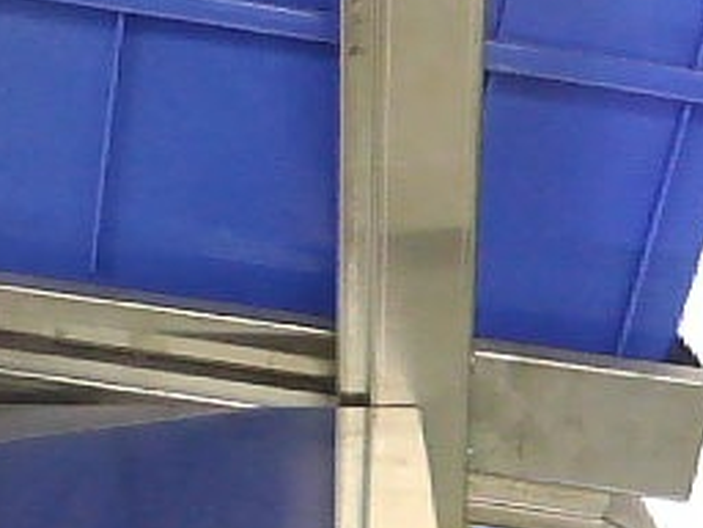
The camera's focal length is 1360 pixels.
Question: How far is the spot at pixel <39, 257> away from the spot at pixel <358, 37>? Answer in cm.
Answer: 23.0 centimetres

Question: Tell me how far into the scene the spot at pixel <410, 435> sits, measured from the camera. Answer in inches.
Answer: 23.9 inches

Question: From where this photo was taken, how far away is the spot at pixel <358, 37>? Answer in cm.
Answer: 60.1 centimetres

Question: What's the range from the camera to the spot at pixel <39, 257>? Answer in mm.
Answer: 723 millimetres

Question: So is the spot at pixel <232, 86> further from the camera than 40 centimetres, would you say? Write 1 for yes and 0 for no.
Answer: 1

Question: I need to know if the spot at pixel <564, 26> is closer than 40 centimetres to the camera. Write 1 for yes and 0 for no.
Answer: 0

